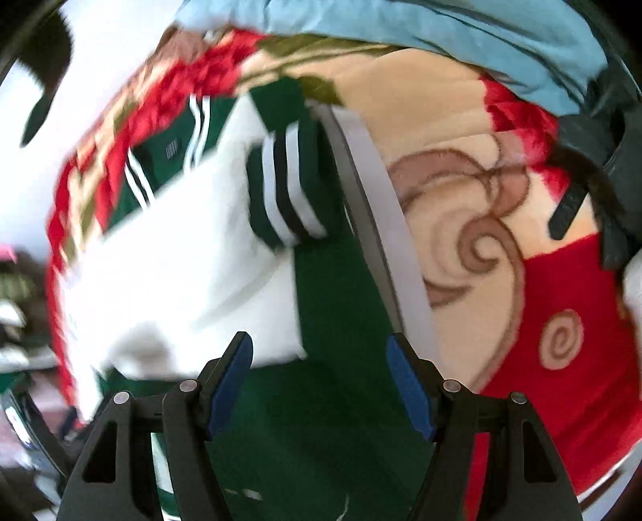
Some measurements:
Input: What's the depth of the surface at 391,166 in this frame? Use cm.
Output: 21.7 centimetres
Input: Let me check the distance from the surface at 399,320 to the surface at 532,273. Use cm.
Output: 14.7 centimetres
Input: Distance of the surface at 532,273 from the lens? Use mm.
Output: 173 millimetres
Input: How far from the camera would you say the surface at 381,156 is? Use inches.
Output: 8.7 inches
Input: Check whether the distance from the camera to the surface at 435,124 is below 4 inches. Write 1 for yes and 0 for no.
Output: 0
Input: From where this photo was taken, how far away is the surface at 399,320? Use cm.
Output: 20.4 centimetres
